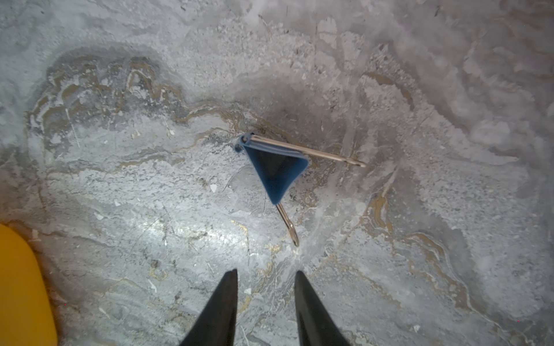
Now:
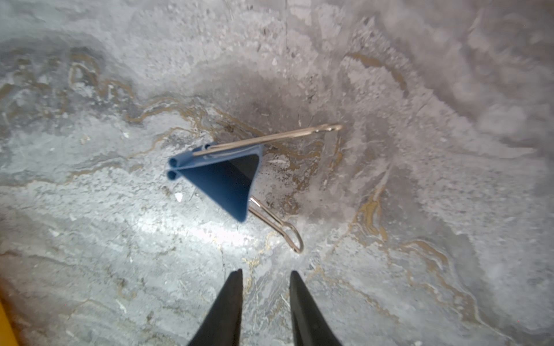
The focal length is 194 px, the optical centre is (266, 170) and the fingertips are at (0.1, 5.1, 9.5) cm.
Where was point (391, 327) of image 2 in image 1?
[394, 311]
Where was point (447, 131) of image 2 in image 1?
[445, 140]
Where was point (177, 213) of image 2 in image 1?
[211, 202]
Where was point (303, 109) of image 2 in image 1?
[326, 116]
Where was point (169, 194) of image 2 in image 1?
[205, 185]
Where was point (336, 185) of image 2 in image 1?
[350, 183]
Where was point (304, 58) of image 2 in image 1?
[329, 74]
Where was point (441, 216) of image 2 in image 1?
[439, 213]
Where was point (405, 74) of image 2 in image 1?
[412, 91]
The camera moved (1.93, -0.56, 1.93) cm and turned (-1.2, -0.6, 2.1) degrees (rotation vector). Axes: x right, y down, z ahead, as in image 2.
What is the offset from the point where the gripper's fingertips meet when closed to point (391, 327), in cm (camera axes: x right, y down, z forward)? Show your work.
Match in image 1: (394, 311)
Lens distortion: small
Without the rotation = (394, 311) rotated by (1.2, 0.6, -2.1) degrees = (400, 301)
Shift in y = 301 - 327 = -26 px
Pixels from centre = 301 - 170 = 131 px
Depth = (focal length * move down - pixels from centre * move ahead) / shift = (194 * (-0.56) - 131 * 1.93) / (-26) = (-108.64 - 252.83) / (-26) = -361.47 / (-26) = 13.9 cm
Right of the camera: about 9.1 cm
Down from the camera: about 10.5 cm
Offset = (right, down, depth) - fingertips = (9.1, 10.5, 13.9) - (0.1, 5.1, 9.5) = (9.0, 5.4, 4.4) cm
Is that point where the fingertips would close? no
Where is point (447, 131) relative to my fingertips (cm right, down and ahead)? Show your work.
Match in image 1: (445, 140)
Lens distortion: small
Without the rotation = (445, 140) rotated by (1.2, 0.6, -2.1) degrees = (448, 129)
Shift in y = 129 - 131 = -2 px, too small to triangulate
Depth by eye: about 10.9 cm
Right of the camera: about 10.3 cm
Down from the camera: about -2.0 cm
Offset = (right, down, depth) - fingertips = (10.3, -2.0, 10.9) - (0.1, 5.1, 9.5) = (10.2, -7.1, 1.4) cm
Is that point where the fingertips would close? no
